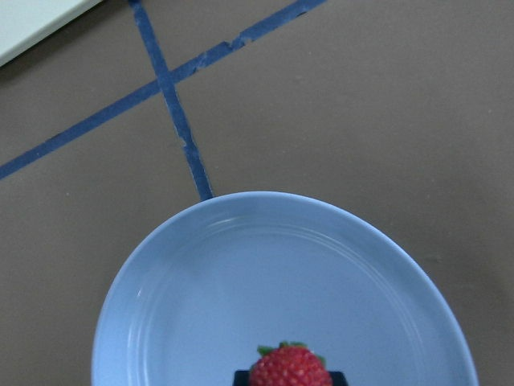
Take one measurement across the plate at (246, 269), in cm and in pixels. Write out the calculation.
True size ≈ 17.4 cm
Edge pixels: (110, 289), (436, 289)
Size in the image = 436 - 110 = 326 px
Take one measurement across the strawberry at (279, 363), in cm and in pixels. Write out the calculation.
True size ≈ 2.6 cm
Edge pixels: (255, 363), (324, 363)
Size in the image = 324 - 255 = 69 px
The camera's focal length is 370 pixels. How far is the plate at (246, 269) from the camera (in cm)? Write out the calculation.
Depth = focal length * true size / size in the image = 370 * 17.4 / 326 = 19.7 cm
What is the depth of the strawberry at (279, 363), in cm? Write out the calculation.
Depth = focal length * true size / size in the image = 370 * 2.6 / 69 = 13.9 cm
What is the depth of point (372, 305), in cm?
19.3
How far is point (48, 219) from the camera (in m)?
0.266
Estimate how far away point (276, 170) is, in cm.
22.2
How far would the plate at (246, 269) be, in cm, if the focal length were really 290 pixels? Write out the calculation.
Depth = focal length * true size / size in the image = 290 * 17.4 / 326 = 15.5 cm
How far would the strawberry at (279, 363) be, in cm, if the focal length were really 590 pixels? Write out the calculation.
Depth = focal length * true size / size in the image = 590 * 2.6 / 69 = 22.2 cm
